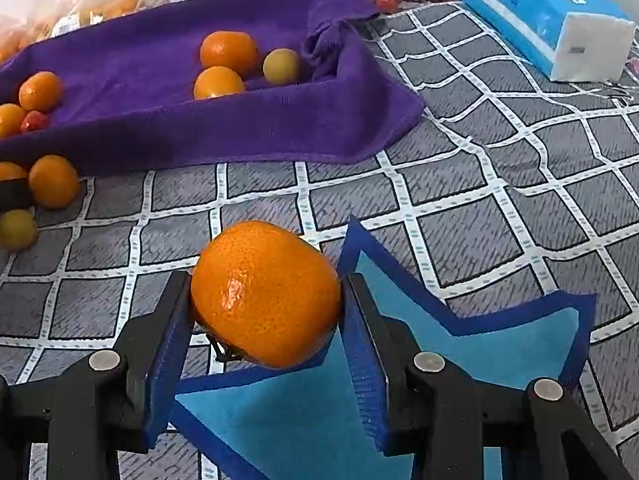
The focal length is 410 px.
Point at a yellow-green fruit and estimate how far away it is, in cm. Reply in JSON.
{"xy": [17, 229], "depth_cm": 20.1}
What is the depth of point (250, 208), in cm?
19.7
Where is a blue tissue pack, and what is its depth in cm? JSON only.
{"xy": [539, 5], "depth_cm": 21.2}
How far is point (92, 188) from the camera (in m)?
0.24
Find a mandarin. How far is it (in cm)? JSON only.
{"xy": [265, 292], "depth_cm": 9.7}
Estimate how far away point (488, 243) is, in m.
0.15
